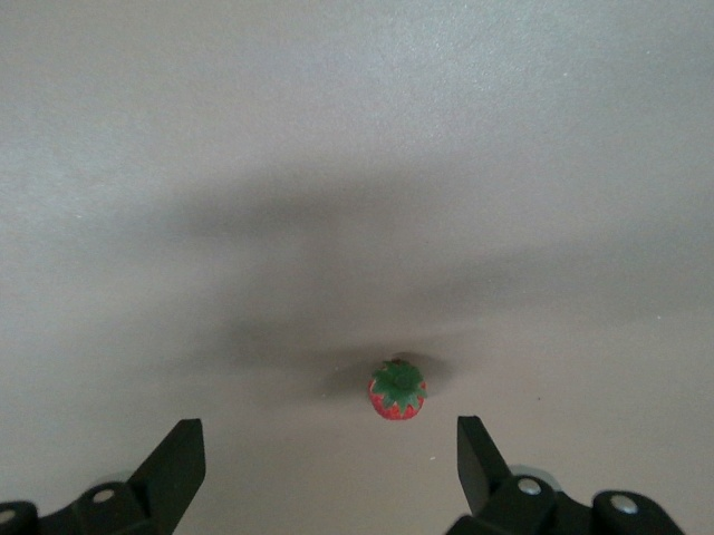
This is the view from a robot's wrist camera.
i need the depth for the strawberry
0.245 m
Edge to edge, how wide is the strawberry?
0.032 m
